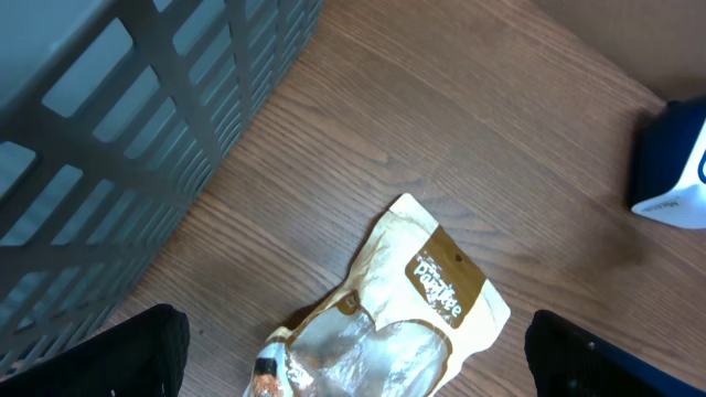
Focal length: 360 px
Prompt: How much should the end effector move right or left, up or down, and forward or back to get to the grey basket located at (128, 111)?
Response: Left 7.0 cm / up 4.8 cm / forward 4.2 cm

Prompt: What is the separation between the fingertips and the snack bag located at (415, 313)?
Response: 21.3 cm

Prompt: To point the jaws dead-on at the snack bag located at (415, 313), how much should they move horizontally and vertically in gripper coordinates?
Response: Right 5.1 cm / down 14.1 cm

